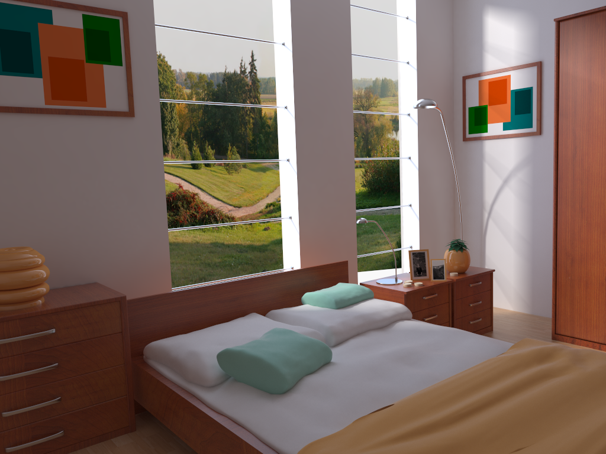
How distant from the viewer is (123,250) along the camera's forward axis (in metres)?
2.69

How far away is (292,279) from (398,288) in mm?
626

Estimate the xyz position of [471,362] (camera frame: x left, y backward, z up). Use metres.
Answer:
(-0.69, -2.16, -0.56)

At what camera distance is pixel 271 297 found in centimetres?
297

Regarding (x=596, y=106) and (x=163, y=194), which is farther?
(x=596, y=106)

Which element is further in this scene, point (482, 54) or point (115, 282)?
point (482, 54)

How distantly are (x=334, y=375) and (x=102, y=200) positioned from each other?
1434 millimetres

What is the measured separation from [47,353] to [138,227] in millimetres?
819

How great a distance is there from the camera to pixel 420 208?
13.5ft

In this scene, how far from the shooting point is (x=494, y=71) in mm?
3987

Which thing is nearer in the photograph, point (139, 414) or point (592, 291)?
point (139, 414)

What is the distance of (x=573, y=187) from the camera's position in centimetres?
318

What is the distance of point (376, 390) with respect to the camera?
1937 mm

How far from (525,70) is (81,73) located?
9.82 feet

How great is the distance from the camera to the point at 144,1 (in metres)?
2.68

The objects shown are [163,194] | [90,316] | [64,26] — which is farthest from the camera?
[163,194]

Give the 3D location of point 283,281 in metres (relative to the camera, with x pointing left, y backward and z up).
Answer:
(0.11, -3.01, -0.31)

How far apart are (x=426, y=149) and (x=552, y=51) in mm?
1088

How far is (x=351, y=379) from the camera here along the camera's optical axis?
6.67ft

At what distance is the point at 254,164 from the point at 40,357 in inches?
142

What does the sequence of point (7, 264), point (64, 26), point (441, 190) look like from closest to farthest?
point (7, 264) < point (64, 26) < point (441, 190)

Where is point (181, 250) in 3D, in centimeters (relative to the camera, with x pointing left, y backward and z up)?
(119, -514, -23)

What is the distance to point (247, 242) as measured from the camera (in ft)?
18.0
